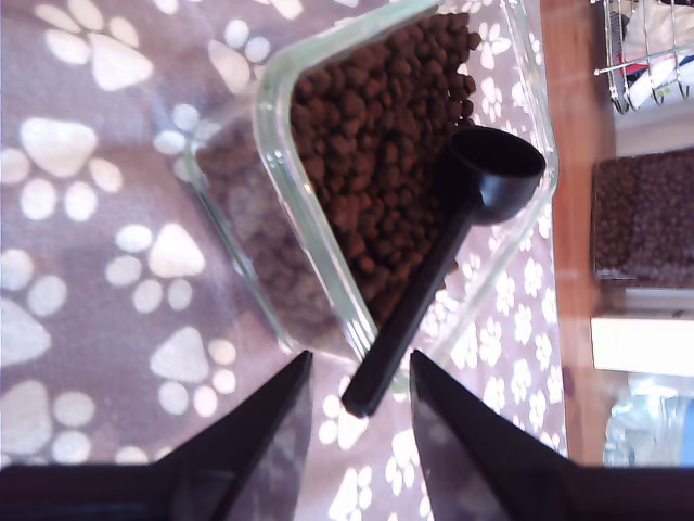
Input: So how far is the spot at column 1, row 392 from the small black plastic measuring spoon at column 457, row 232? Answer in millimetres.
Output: 148
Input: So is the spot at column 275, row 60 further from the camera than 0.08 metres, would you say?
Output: Yes.
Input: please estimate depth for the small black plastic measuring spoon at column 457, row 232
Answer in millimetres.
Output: 181
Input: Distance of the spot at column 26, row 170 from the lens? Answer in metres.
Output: 0.14
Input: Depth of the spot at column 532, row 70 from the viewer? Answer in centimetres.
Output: 25
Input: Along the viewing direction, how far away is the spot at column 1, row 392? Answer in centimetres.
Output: 13
